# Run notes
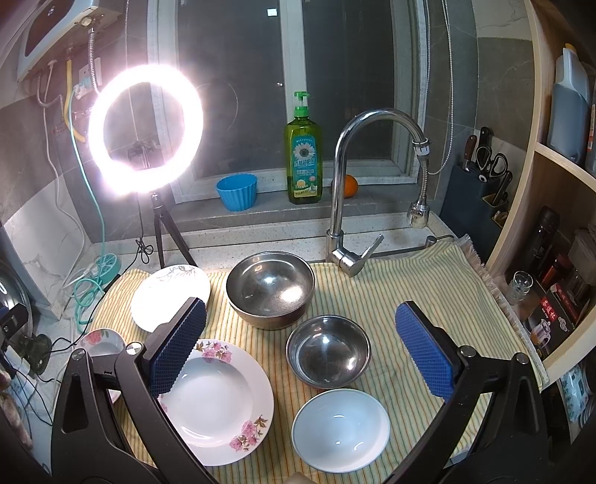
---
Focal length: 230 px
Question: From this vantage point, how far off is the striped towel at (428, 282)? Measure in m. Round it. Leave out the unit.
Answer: 0.41

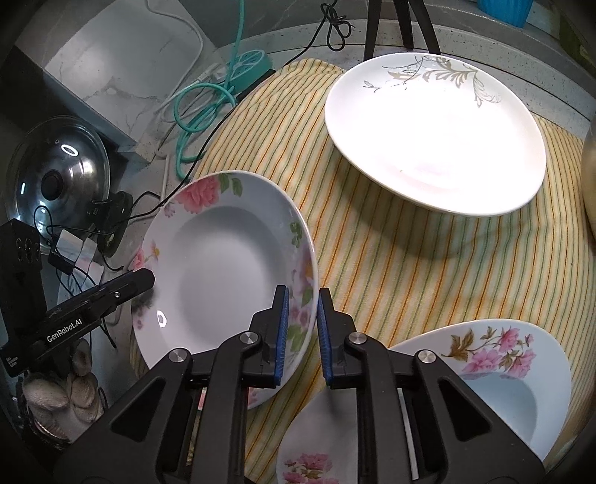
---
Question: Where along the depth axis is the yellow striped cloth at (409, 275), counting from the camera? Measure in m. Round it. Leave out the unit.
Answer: 0.13

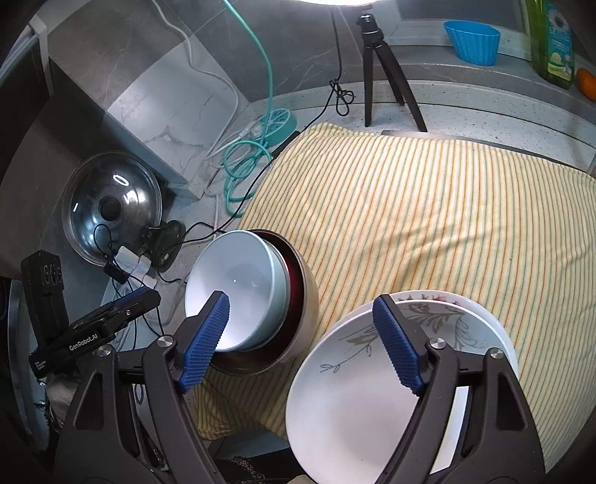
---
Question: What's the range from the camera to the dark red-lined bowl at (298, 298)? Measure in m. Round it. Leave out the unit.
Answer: 0.18

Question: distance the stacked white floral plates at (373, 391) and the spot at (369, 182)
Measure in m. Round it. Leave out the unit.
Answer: 0.23

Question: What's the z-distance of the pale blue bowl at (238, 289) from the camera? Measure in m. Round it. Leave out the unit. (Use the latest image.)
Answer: 0.21

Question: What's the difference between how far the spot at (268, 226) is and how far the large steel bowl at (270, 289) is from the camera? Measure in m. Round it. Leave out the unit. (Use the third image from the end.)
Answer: 0.20

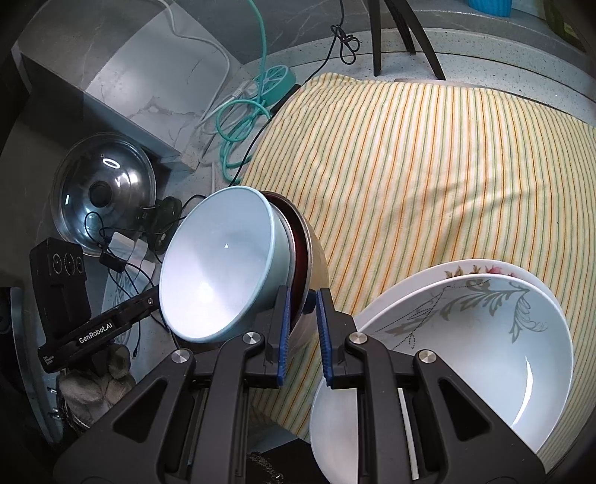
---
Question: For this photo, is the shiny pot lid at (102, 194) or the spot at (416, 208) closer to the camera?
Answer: spot at (416, 208)

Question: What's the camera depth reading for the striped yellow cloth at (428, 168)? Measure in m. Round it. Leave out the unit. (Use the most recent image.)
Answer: 0.18

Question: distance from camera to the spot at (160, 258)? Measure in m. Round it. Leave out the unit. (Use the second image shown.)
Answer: 0.18

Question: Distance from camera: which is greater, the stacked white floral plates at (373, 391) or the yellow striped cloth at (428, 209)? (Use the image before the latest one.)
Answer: yellow striped cloth

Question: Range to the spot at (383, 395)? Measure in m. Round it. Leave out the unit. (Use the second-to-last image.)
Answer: 0.15

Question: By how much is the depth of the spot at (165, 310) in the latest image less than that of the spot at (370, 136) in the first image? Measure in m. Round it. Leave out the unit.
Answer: 0.53

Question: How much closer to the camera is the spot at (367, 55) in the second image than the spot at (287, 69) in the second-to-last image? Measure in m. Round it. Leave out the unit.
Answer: 0.19

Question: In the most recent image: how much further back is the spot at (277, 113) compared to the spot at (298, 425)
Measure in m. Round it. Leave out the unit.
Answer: 0.14

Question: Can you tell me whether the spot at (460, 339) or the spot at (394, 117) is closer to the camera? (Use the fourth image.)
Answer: spot at (460, 339)

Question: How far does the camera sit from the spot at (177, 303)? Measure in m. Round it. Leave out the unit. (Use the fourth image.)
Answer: 0.14

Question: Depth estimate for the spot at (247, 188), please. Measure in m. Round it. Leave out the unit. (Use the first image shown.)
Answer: 0.55

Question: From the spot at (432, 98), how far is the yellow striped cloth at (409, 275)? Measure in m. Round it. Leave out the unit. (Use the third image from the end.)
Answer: 0.16

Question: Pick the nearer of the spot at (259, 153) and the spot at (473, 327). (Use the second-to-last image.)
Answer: spot at (473, 327)

